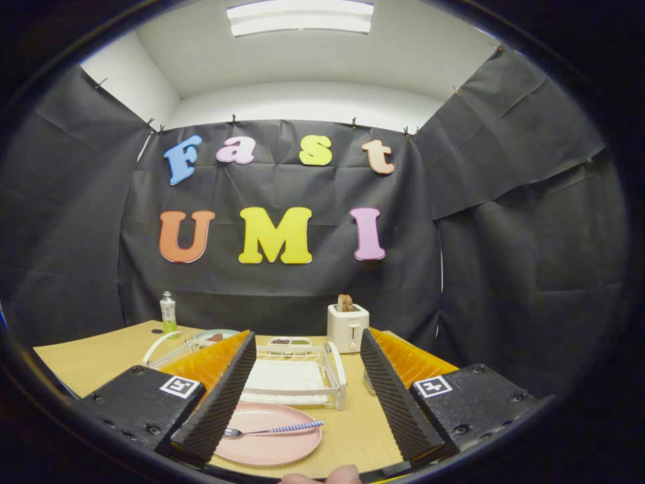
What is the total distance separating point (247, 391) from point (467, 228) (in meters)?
1.103

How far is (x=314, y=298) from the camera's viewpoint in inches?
38.24

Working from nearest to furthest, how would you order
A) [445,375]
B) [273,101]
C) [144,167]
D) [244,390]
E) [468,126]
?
[445,375]
[244,390]
[468,126]
[144,167]
[273,101]

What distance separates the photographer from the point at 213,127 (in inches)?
41.59

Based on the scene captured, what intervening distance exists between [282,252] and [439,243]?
2.825ft

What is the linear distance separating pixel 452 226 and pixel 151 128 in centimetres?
203.5

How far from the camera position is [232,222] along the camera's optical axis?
0.980 m

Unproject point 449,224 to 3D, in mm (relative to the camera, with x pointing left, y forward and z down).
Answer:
(-684, 1014, -114)

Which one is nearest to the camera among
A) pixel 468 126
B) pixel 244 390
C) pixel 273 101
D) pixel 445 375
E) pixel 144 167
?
pixel 445 375

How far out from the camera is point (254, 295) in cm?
93.1

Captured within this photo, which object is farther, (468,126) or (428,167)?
(428,167)

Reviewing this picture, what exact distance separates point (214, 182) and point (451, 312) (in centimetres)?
147.5

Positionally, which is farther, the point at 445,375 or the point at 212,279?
the point at 212,279

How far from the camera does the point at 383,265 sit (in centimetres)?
106.0

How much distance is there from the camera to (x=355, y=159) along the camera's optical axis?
1.143 metres

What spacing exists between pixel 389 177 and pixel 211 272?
1104 millimetres

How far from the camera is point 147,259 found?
2.791 ft

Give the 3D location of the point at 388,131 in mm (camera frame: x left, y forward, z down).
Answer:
(-450, 1230, -855)

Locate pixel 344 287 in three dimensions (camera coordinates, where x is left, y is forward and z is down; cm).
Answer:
(-10.5, 100.6, 24.6)

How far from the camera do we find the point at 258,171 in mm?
1047

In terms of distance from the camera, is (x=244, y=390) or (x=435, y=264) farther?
(x=435, y=264)

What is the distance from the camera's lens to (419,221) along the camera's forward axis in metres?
1.116

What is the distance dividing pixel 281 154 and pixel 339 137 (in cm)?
38.4
